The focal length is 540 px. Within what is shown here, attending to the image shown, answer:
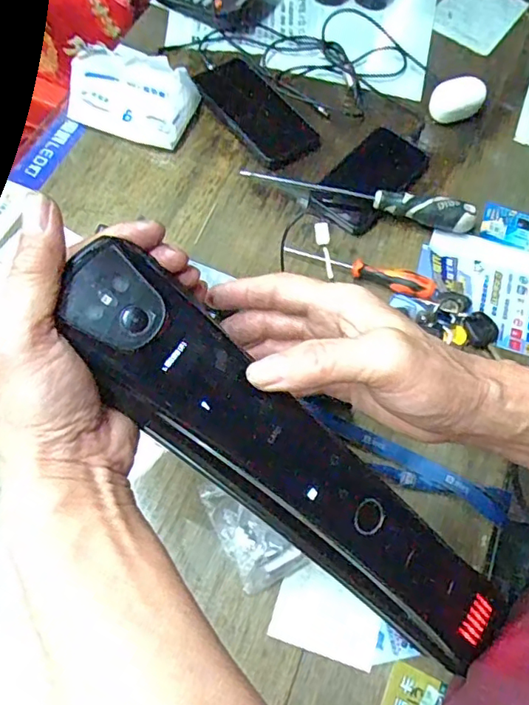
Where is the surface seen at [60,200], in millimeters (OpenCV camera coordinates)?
(-225, -168, 592)

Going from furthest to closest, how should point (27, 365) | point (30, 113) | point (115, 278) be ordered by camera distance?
point (30, 113) → point (115, 278) → point (27, 365)

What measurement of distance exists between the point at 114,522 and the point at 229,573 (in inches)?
8.85

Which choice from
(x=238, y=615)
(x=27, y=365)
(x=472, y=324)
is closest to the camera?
(x=27, y=365)

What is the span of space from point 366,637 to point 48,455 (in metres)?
0.318

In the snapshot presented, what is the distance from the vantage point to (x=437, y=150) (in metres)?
0.651

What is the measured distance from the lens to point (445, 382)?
0.246m

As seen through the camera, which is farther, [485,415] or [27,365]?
[485,415]

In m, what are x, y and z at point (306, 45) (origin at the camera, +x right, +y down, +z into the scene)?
(0.057, -0.413, 0.720)

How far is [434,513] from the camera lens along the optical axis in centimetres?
46.8

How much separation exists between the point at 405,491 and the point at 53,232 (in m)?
0.368

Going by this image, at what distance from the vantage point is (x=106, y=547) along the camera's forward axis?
0.749ft

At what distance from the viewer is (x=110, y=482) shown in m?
0.249

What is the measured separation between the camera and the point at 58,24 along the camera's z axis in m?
0.843

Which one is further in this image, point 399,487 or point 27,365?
point 399,487

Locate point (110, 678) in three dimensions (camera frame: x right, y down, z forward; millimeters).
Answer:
(-58, 122, 200)

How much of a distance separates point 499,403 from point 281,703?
0.984ft

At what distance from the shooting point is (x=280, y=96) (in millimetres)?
660

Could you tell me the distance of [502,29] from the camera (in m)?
0.760

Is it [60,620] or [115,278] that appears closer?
[60,620]

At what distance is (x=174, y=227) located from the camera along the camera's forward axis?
584mm

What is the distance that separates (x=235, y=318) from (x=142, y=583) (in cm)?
15.7

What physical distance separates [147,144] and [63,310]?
445mm
